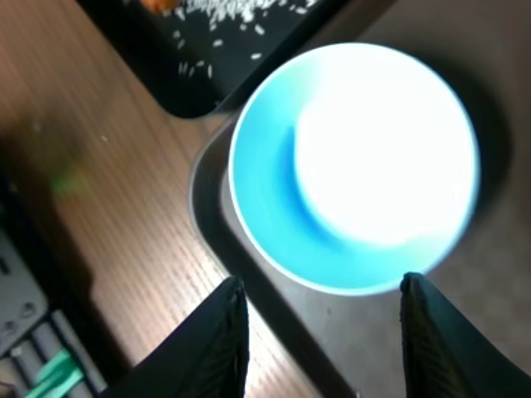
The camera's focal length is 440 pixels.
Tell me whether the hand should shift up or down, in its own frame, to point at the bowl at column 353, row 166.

down

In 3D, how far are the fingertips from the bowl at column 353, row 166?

0.164 meters

